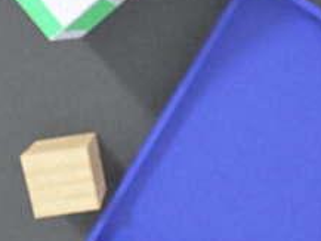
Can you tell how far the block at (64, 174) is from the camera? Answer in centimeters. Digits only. 25.1
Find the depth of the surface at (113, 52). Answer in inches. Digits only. 10.9
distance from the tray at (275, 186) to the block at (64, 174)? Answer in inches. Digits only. 5.2
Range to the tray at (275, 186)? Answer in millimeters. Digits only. 289
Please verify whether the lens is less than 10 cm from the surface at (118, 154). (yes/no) No
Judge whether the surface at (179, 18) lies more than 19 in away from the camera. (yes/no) No
